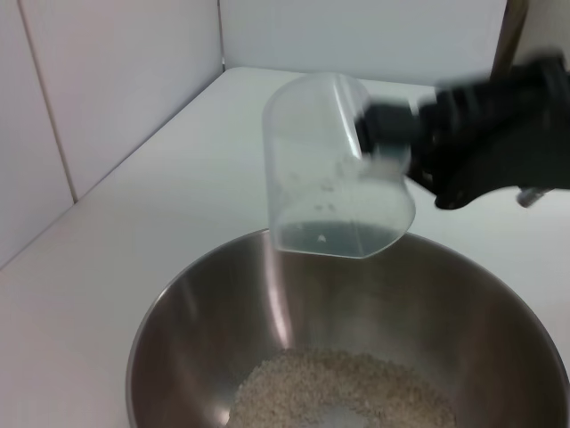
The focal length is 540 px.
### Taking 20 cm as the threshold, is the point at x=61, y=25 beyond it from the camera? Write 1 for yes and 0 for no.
1

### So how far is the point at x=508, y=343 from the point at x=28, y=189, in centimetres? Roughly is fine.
It comes to 40 cm.

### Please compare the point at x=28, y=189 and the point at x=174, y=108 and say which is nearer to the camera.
Should be the point at x=28, y=189.

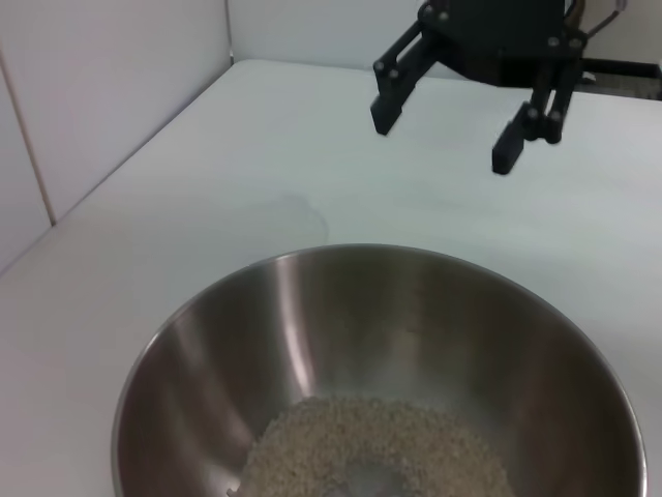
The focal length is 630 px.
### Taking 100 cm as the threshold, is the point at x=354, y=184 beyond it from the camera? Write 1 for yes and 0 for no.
0

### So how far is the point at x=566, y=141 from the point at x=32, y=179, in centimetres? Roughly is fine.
It comes to 49 cm.

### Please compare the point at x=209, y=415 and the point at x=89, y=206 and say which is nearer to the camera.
Should be the point at x=209, y=415.

